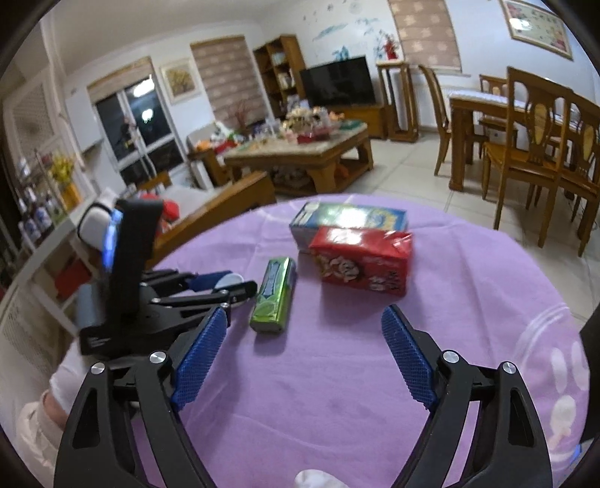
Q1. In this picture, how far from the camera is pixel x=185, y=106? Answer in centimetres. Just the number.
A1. 270.8

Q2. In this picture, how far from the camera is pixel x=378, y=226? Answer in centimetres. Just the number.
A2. 19.9

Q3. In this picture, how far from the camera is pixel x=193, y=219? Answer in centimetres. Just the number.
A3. 88.0

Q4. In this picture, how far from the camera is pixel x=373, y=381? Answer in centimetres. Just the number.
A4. 14.3

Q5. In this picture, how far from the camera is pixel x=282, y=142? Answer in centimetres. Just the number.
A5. 195.4

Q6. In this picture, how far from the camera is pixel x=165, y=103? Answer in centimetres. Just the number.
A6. 247.9

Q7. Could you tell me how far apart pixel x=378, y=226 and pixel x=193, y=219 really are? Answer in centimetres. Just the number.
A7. 86.1

